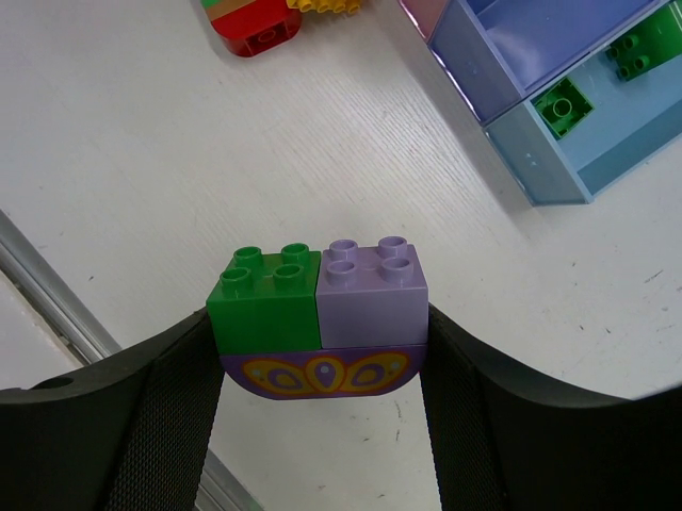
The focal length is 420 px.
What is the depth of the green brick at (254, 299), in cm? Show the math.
Actual span ≈ 3.1 cm
Edges: (208, 299), (314, 299)
Span in pixels = 314 − 208 = 106 px
Distance = focal length × actual span / span in pixels = 420 × 3.1 / 106 = 12.3 cm
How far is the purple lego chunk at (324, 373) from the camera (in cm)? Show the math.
Actual span ≈ 5.8 cm
Edges: (232, 378), (420, 368)
Span in pixels = √((420 − 232)² + (378 − 368)²) = 188 px
Distance = focal length × actual span / span in pixels = 420 × 5.8 / 188 = 13.0 cm
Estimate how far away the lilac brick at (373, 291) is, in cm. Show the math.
Actual span ≈ 3.1 cm
Edges: (316, 295), (427, 289)
Span in pixels = √((427 − 316)² + (295 − 289)²) = 111 px
Distance = focal length × actual span / span in pixels = 420 × 3.1 / 111 = 11.7 cm
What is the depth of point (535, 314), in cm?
33.3
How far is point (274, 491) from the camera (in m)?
0.348
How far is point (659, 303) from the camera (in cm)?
33.3
